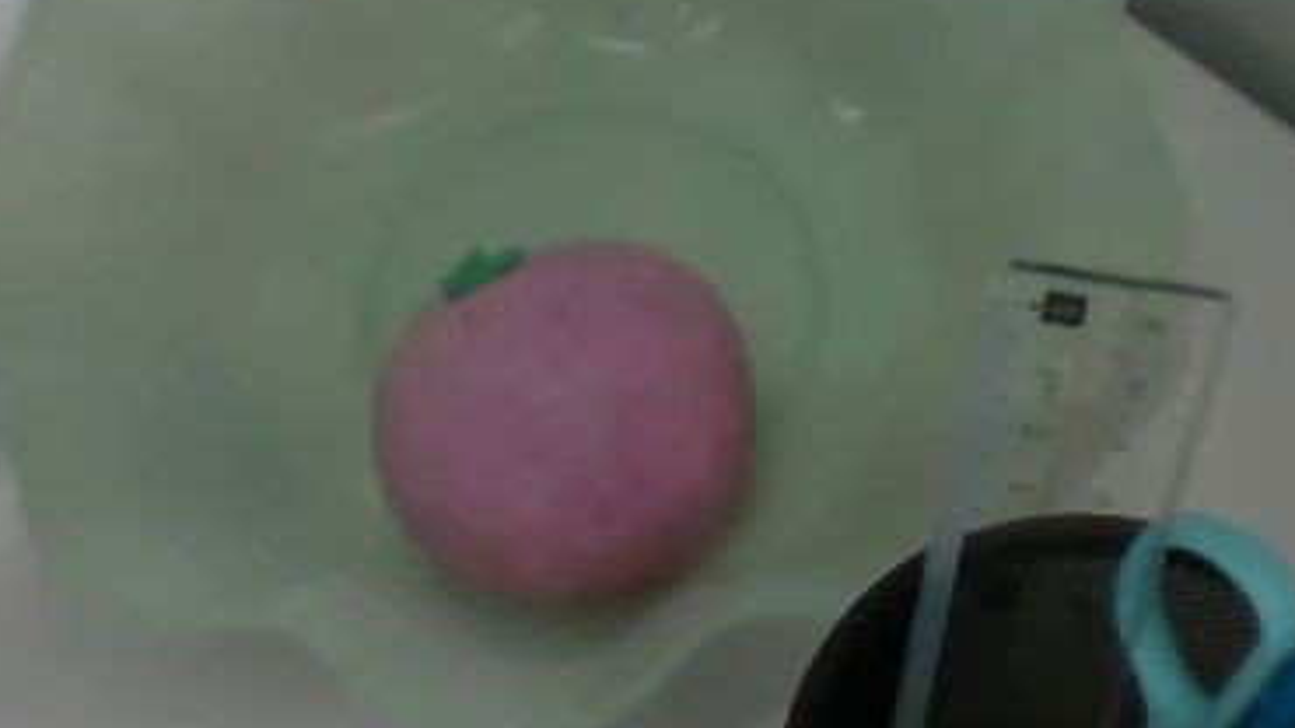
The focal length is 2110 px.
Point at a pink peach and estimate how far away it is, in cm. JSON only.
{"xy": [565, 421], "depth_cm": 34.7}
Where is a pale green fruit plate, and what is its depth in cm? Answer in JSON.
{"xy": [166, 75], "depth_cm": 40.5}
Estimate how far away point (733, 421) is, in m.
0.360
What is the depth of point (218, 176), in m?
0.413
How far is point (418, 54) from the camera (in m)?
0.437
